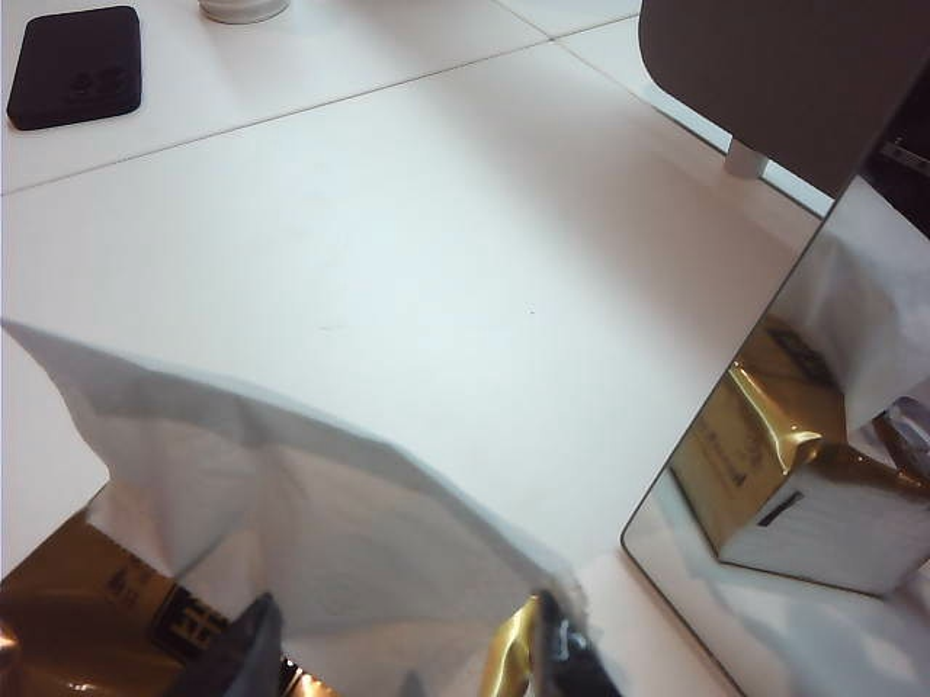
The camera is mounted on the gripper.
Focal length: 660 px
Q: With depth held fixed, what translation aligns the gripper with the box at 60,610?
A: Translate 9.5 centimetres to the left and 6.1 centimetres down.
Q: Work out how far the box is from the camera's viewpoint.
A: Close to 16.5 centimetres.
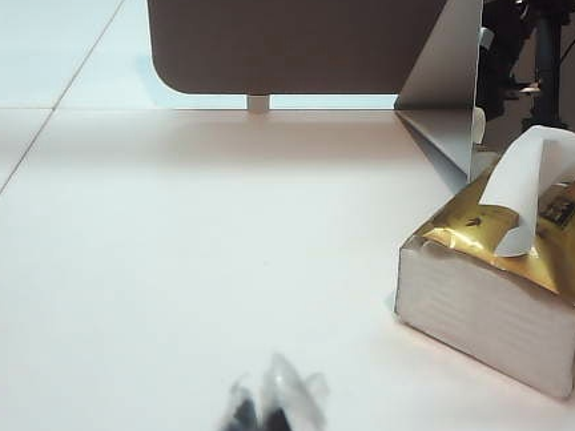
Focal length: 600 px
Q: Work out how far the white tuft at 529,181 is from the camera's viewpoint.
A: Close to 30.2 centimetres.
